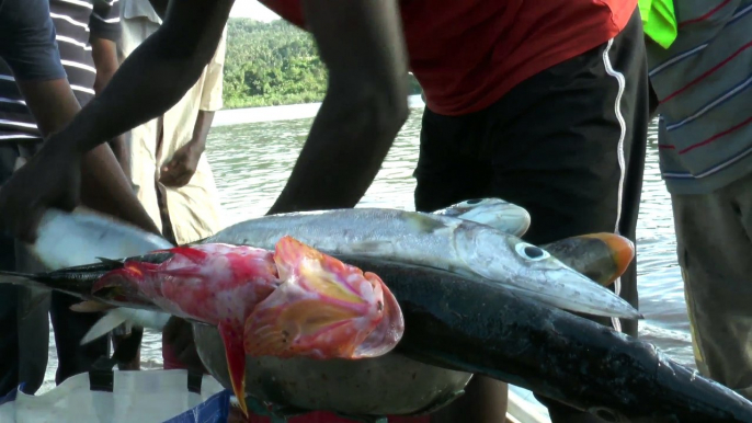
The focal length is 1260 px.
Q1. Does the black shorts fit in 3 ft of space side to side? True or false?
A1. true

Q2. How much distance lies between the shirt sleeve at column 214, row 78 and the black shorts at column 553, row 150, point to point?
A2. 4.4 ft

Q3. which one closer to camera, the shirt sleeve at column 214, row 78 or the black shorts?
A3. Should be the black shorts.

